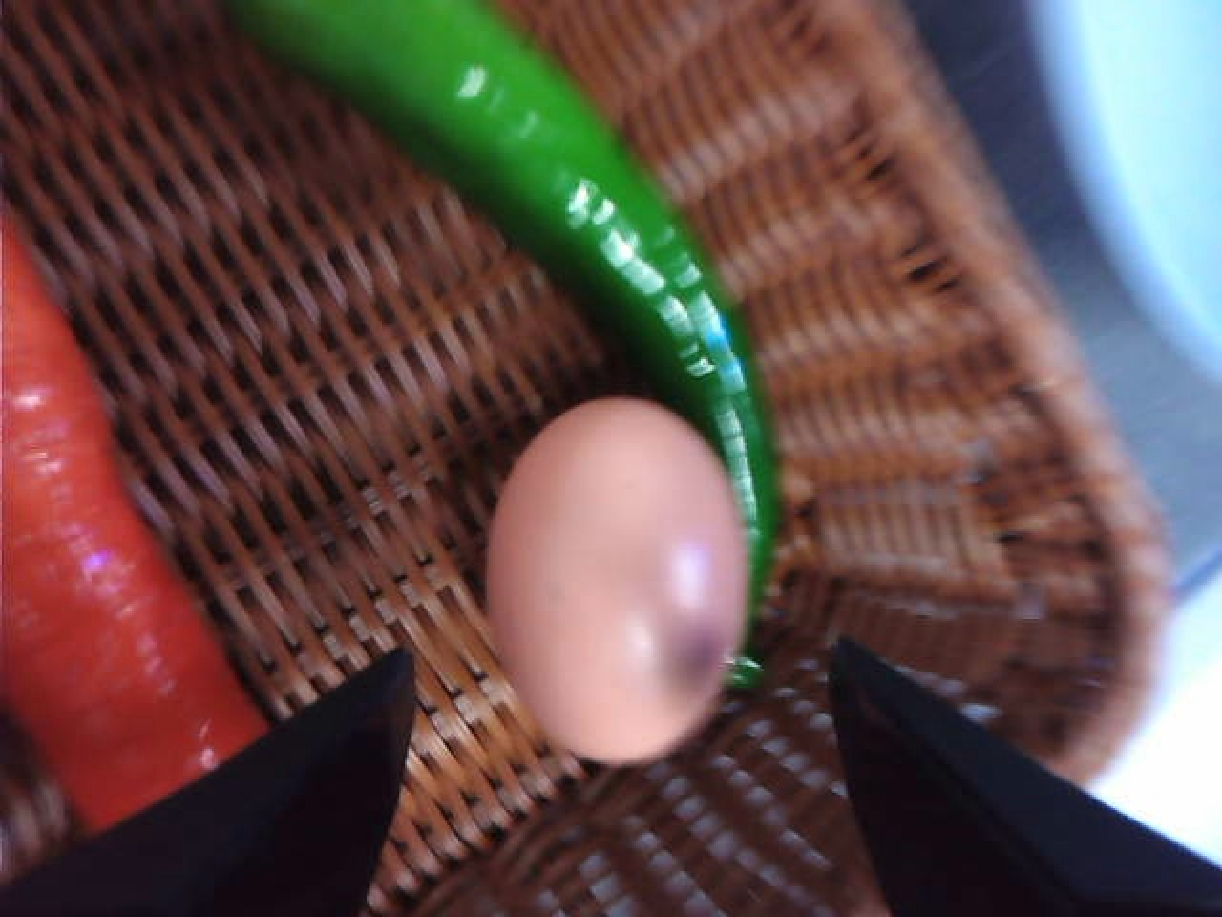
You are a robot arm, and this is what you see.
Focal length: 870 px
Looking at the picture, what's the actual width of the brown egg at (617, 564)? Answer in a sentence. The brown egg at (617, 564) is approximately 41 millimeters in width.
